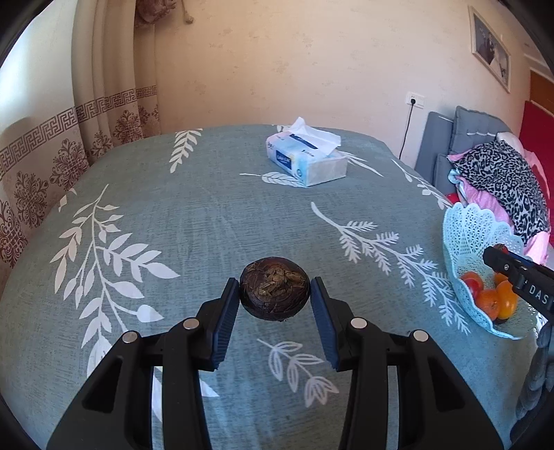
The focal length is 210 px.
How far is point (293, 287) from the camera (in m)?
0.113
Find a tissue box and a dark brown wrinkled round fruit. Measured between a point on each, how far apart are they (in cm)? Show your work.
Tissue box: pixel (291, 152), depth ≈ 32.6 cm
Dark brown wrinkled round fruit: pixel (274, 285), depth ≈ 11.3 cm
Difference across the image ≈ 15.5 cm
Depth difference = 32.6 − 11.3 = 21.3 cm
Straight-line distance = √(difference across the image² + depth difference²) = √(15.5² + 21.3²) = 26.3 cm
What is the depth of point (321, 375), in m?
0.135
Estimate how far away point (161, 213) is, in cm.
26.3
